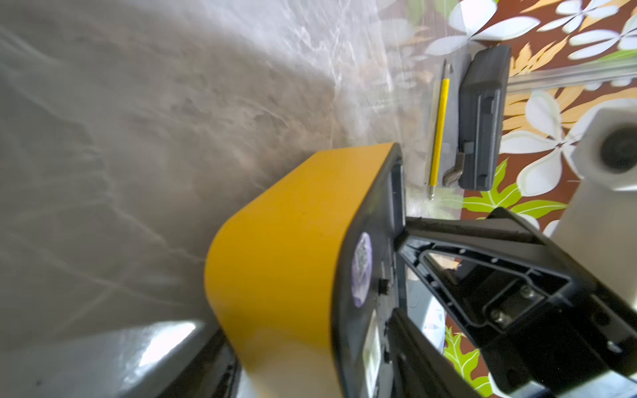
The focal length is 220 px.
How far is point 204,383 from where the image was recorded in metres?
0.06

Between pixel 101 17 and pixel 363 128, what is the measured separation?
0.14 meters

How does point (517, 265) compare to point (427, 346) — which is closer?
point (427, 346)

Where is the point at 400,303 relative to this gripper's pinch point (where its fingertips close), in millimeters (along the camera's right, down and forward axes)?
(58, 20, 61)

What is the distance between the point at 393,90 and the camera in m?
0.20

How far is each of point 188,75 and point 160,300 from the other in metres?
0.07

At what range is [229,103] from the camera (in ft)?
0.28

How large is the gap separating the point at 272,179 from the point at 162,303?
6.1cm

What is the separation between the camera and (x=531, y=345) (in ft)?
0.40

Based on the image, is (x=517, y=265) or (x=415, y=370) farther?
(x=517, y=265)

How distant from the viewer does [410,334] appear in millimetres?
78

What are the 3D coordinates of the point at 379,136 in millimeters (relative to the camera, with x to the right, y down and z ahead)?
(52, -48, 188)

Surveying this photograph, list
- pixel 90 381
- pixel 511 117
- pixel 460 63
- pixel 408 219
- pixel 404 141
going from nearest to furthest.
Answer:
pixel 90 381 < pixel 408 219 < pixel 404 141 < pixel 460 63 < pixel 511 117

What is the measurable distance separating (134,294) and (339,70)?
0.14 meters

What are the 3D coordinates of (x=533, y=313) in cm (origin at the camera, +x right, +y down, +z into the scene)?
(11.4, 5.8, 11.7)

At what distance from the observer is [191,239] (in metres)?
0.08

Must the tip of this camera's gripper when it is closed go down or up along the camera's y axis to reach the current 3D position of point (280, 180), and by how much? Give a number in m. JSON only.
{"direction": "up", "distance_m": 0.057}

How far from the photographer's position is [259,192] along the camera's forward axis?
10.2 cm

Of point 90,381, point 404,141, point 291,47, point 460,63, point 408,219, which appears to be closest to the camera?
point 90,381

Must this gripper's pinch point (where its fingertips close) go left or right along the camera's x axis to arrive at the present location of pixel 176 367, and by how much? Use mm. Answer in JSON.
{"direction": "left", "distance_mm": 52}

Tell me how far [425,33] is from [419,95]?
59 mm

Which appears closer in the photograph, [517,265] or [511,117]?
[517,265]

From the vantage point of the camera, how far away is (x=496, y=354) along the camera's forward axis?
0.13 meters

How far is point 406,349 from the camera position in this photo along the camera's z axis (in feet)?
0.25

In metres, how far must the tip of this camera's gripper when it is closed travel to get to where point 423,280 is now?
0.08

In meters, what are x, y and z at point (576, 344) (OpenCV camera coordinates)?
(0.129, 0.069, 0.111)

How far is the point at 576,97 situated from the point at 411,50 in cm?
64.7
